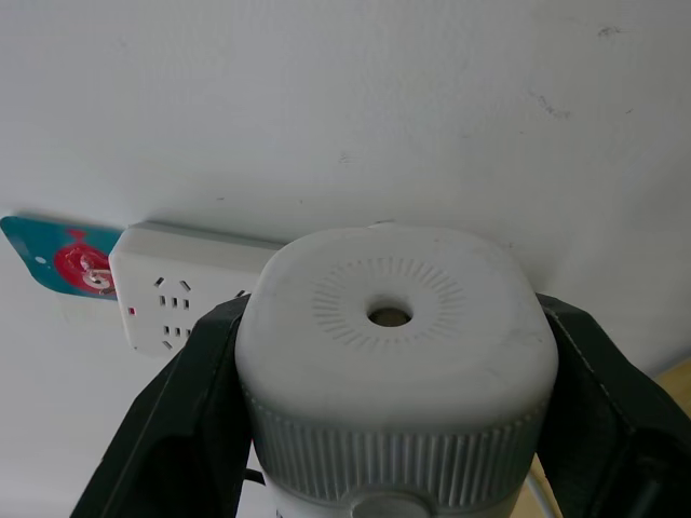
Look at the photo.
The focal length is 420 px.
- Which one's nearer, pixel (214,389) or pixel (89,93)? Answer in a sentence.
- Comparing how far pixel (214,389) and pixel (89,93) are from the camera, the nearer is pixel (214,389).
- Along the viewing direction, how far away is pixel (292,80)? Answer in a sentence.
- Seen from the camera, pixel (292,80) lies at a depth of 0.168m.
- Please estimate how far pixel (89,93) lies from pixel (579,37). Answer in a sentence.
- The segment joining pixel (89,93) and pixel (579,37) has a length of 0.194m.
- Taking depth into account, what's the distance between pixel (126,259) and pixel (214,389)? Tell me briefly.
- Straight-line distance, pixel (126,259) to pixel (214,389): 0.163m.
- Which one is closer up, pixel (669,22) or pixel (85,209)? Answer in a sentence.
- Of pixel (669,22) and pixel (85,209), the one in front from the camera's view is pixel (669,22).
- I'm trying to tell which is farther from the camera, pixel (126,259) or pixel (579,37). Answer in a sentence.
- Comparing pixel (126,259) with pixel (579,37), the object at greater depth is pixel (126,259).
